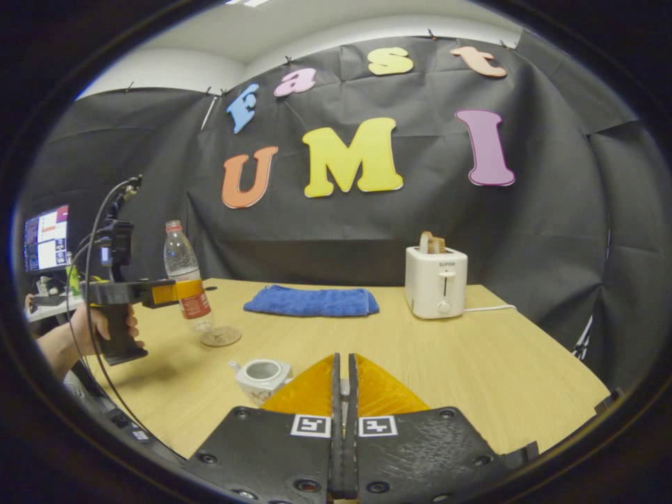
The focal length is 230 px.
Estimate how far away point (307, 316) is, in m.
0.560
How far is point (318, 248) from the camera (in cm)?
84.9
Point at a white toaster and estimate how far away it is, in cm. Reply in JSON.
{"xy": [434, 270], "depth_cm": 47.1}
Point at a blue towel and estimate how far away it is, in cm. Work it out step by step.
Pixel: (278, 299)
Endpoints: (253, 299), (377, 304)
Size in pixels = sqrt((377 - 253)^2 + (304 - 299)^2) = 124 px
Real size ≈ 35.1 cm
Distance from the camera = focal length * real size / size in pixels = 230 * 35.1 / 124 = 65.1 cm
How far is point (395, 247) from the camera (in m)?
0.740
